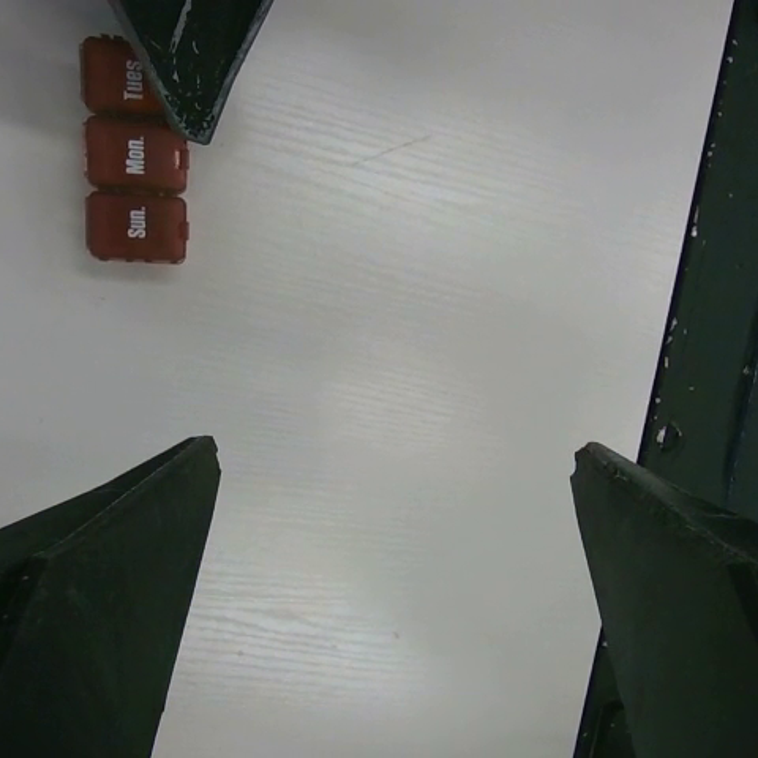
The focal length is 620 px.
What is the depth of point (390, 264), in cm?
31.1
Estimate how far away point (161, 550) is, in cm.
11.6
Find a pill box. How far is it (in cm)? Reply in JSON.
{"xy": [131, 228], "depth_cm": 25.6}
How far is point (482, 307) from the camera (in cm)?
32.6
